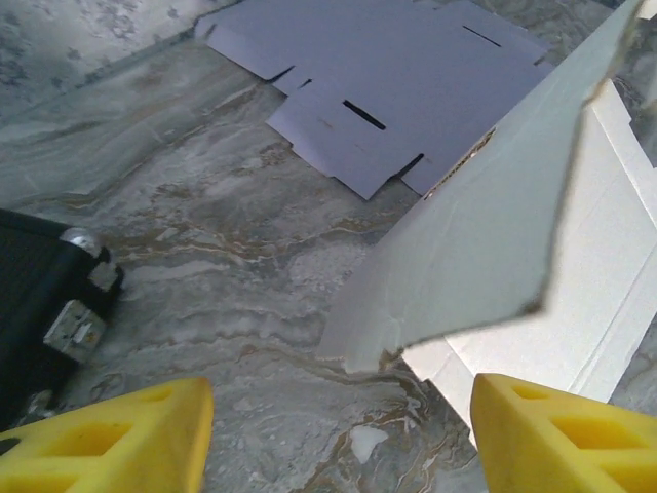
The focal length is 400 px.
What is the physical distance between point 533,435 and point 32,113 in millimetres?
476

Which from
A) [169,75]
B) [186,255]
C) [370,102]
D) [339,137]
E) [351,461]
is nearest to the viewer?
[351,461]

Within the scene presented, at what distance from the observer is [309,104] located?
1.226 ft

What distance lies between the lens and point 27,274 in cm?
21.1

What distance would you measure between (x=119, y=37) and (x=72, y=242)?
12.16 inches

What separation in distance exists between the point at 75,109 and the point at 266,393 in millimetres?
333

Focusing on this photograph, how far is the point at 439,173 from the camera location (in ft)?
1.125

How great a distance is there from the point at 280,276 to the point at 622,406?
0.767 ft

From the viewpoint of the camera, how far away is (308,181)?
1.109ft

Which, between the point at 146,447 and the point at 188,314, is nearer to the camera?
the point at 146,447

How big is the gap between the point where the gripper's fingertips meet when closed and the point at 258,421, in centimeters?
16.6

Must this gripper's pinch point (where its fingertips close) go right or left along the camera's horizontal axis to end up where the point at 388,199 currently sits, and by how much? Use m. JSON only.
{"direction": "right", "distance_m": 0.044}

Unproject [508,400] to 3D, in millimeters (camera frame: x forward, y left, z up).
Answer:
(75, -33, -29)

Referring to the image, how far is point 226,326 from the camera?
0.269 m

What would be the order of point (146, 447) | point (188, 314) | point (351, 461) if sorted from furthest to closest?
point (188, 314) → point (351, 461) → point (146, 447)

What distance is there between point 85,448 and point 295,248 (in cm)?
23.5

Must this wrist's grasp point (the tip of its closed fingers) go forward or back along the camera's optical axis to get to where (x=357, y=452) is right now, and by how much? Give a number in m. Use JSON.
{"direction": "forward", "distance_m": 0.137}

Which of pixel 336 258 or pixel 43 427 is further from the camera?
pixel 336 258

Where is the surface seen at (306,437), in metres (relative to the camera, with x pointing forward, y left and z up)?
(0.233, 0.016, -0.110)

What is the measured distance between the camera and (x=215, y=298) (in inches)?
11.00

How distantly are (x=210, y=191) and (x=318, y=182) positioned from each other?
3.50 inches

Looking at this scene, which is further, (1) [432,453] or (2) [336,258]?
(2) [336,258]

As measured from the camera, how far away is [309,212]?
1.054ft

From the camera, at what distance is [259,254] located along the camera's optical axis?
29.9 cm

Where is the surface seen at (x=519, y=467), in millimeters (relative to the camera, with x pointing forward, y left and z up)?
(70, -33, -38)

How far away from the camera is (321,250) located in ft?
0.991

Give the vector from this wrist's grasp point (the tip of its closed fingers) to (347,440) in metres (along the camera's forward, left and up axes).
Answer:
(0.140, -0.007, -0.077)
